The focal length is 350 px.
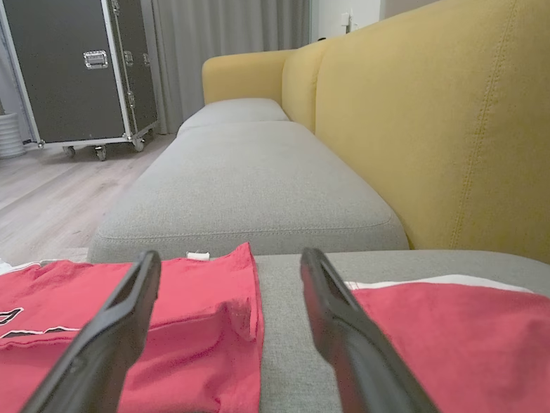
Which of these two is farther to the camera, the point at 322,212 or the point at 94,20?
the point at 94,20

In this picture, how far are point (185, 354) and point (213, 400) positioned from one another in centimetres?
3.8

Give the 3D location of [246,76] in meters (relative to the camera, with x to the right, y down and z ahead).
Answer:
(-0.218, -0.949, 2.599)

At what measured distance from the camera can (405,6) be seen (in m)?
1.429

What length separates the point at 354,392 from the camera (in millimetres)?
69

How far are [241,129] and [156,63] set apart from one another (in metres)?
2.483

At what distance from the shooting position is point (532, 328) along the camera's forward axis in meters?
0.238

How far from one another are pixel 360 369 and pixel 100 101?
8.807 ft

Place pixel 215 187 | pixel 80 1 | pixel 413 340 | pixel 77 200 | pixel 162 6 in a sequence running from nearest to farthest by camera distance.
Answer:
pixel 413 340, pixel 215 187, pixel 77 200, pixel 80 1, pixel 162 6

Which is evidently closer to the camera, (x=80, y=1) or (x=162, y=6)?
(x=80, y=1)

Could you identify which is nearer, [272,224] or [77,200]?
[272,224]

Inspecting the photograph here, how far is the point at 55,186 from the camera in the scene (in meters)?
1.931

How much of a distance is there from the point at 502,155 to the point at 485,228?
10.6cm

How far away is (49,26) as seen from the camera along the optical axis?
2127mm

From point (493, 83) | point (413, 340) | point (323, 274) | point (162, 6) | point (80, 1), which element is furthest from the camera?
point (162, 6)

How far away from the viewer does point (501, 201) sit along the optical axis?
0.523 metres

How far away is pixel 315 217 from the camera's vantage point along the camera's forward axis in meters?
0.585

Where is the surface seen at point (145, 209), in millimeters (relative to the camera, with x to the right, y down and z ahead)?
(-233, 4, 603)

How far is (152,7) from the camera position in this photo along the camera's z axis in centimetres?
312.0

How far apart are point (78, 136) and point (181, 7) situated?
1.601 metres

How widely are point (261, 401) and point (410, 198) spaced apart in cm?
51.1

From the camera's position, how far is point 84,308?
289mm

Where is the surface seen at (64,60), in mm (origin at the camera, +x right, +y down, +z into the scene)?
(-1405, -990, 2207)
